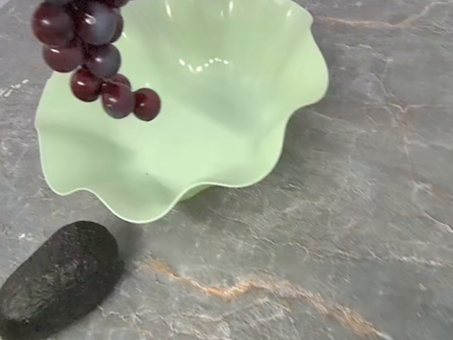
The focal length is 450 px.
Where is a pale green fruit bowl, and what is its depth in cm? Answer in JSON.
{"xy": [216, 44], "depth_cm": 41.0}
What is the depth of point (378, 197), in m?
0.317
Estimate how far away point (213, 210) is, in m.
0.344
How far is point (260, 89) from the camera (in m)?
0.385
